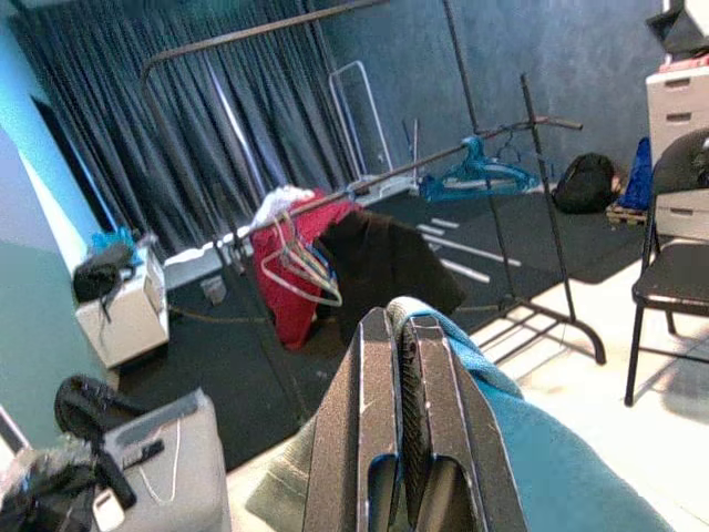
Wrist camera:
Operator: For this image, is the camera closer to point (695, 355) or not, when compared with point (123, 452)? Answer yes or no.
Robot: no
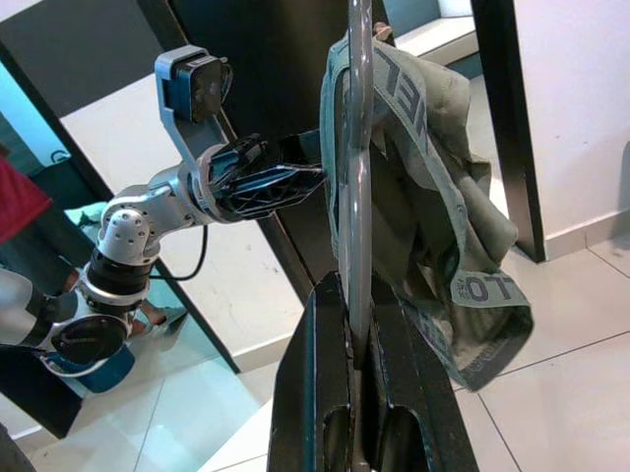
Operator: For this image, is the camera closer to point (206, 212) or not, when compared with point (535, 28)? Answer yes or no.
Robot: yes
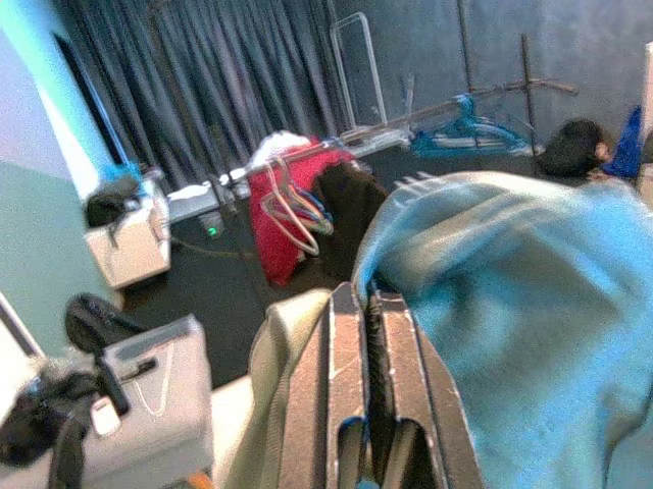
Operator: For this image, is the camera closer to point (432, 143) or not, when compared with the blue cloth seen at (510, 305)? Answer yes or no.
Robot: no
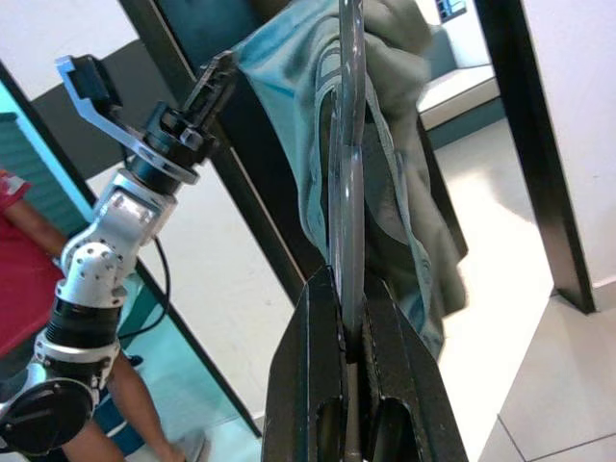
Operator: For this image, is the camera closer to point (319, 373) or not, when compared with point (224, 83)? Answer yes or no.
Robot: yes
